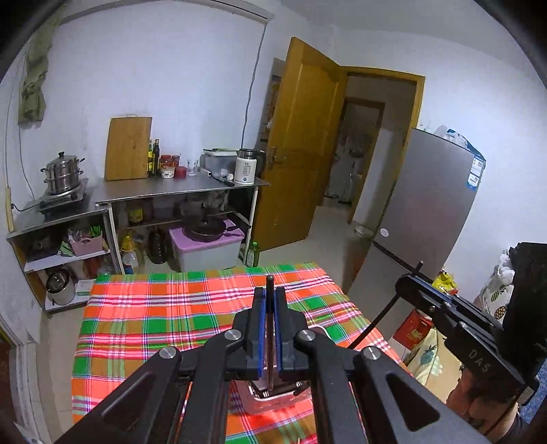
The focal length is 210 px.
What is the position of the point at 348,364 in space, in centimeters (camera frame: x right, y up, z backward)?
(2.9, -4.7, -6.5)

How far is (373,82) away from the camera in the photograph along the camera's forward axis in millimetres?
2233

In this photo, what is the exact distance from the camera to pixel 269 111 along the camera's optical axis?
5.113ft

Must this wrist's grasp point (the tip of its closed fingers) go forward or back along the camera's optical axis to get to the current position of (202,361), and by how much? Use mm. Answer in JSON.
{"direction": "back", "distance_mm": 67}

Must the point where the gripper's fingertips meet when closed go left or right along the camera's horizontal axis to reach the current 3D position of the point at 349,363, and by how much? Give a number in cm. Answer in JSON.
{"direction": "right", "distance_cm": 3.0}

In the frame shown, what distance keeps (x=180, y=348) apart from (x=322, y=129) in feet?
6.492

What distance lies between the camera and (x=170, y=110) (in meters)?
1.176

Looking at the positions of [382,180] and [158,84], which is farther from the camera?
[382,180]

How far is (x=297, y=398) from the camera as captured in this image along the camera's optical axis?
31.1cm

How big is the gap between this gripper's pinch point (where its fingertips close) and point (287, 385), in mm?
248

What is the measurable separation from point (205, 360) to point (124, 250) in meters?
1.540

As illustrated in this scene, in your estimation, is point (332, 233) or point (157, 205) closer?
point (157, 205)

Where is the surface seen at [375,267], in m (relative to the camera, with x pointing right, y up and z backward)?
(0.682, -0.189, -1.243)

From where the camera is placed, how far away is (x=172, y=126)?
1.254m

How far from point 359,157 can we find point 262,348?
4225 mm

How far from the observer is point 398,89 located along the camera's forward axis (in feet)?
6.496

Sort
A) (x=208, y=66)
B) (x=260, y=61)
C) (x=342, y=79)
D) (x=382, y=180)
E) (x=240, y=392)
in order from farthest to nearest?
(x=382, y=180), (x=342, y=79), (x=260, y=61), (x=208, y=66), (x=240, y=392)

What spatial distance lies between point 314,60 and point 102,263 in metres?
2.212

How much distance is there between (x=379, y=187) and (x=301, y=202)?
4.813 ft

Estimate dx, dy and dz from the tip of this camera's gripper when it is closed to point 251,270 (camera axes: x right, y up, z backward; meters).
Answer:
(-0.061, -0.065, -0.532)

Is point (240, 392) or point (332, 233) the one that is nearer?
point (240, 392)

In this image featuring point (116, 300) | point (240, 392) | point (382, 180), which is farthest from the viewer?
point (382, 180)

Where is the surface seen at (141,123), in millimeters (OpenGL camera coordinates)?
(-876, 783, -1064)

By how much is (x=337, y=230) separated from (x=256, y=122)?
183.0 cm

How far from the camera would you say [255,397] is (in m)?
0.236

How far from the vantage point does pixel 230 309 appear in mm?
502

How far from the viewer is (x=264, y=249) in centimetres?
201.5
